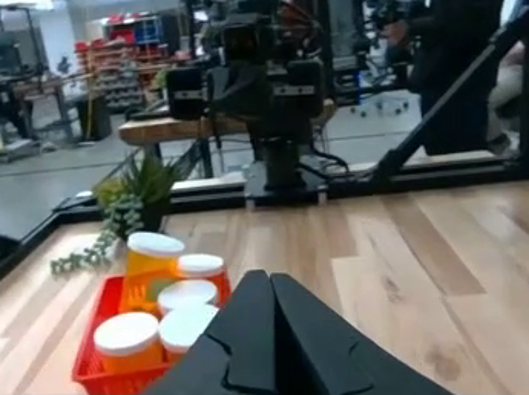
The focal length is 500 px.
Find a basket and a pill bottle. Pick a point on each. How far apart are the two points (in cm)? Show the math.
Basket: pixel (108, 385), depth: about 31.8 cm
Pill bottle: pixel (124, 337), depth: about 33.2 cm
Offset in the image plane: about 2.8 cm
Depth offset = 33.2 - 31.8 = 1.4 cm
Distance = sqrt(offset in the image plane^2 + depth offset^2) = sqrt(2.8^2 + 1.4^2) = 3.1 cm
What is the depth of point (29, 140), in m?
5.159
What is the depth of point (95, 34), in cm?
479.5
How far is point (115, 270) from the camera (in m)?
0.609
